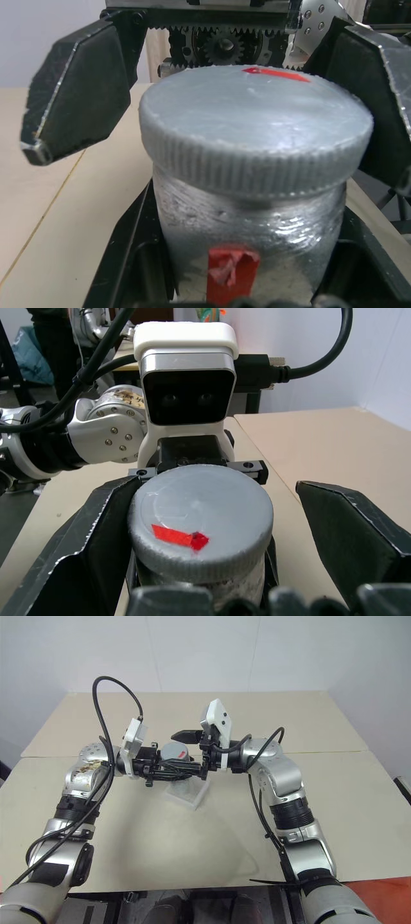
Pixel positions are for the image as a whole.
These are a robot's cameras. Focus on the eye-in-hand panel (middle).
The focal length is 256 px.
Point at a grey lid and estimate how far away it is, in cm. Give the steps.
Pixel: (202, 523)
Edge pixels: (128, 523), (271, 523)
Apparent size = 271 - 128 = 143 px
Actual size: about 4.1 cm
Depth = focal length * actual size / apparent size = 256 * 4.1 / 143 = 7.3 cm
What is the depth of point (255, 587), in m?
0.076
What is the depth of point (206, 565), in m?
0.062
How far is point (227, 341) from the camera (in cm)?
10.8
